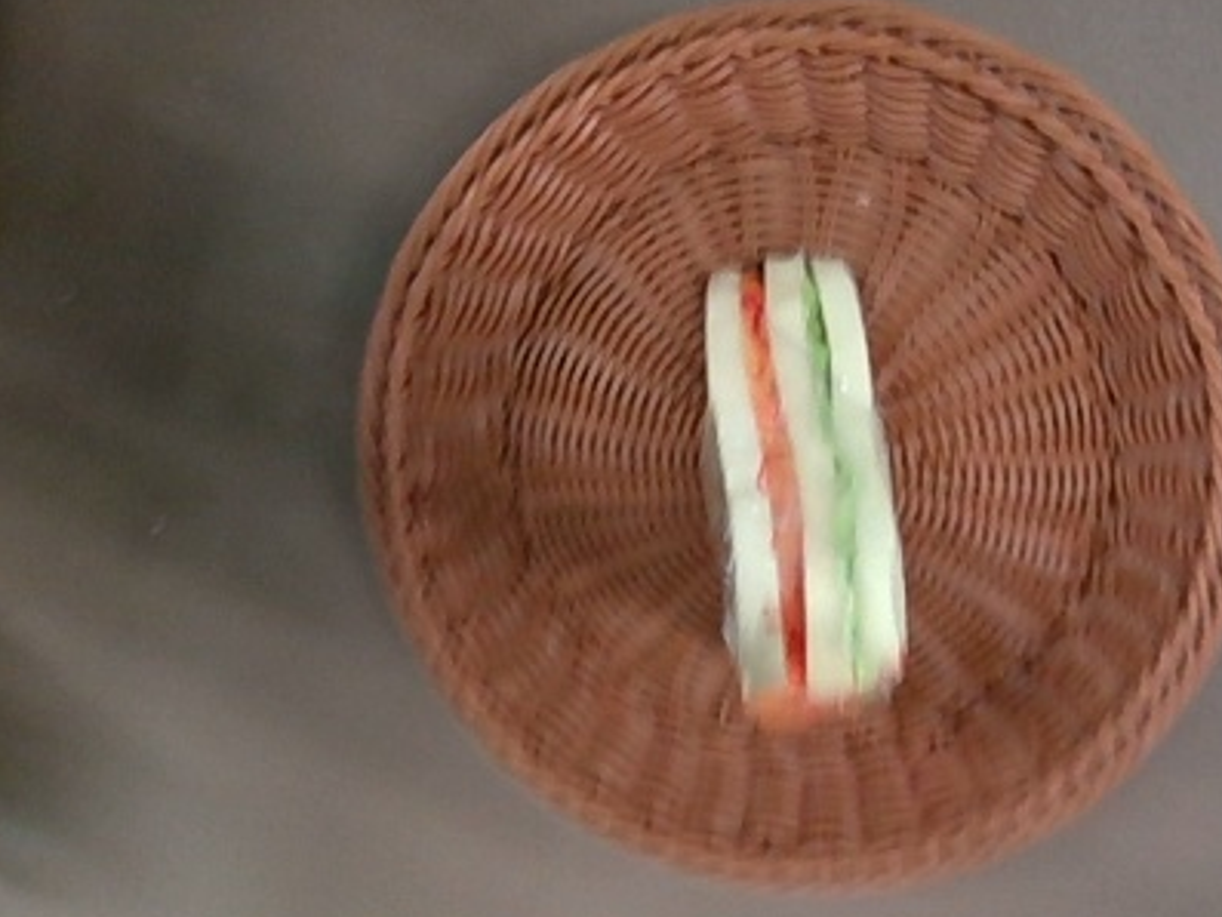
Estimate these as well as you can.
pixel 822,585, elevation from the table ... 4 inches
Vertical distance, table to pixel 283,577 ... 0 inches
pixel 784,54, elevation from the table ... 2 inches
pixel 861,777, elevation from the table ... 1 inch
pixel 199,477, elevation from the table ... 0 inches
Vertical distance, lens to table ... 17 inches
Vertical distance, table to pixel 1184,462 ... 2 inches
